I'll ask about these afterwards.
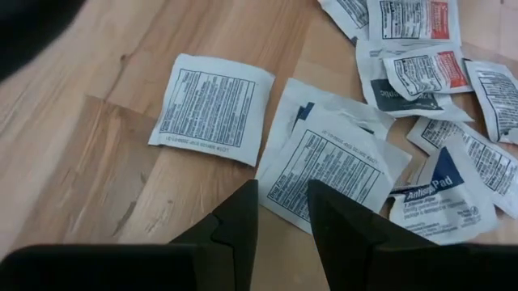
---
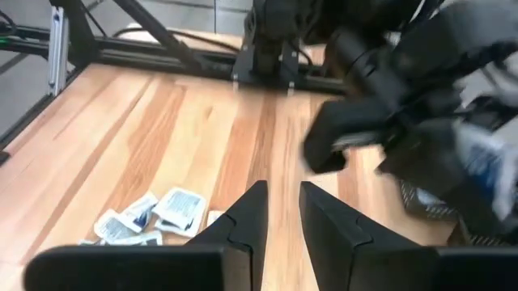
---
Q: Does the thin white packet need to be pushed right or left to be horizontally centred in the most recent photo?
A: right
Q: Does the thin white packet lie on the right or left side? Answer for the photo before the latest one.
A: right
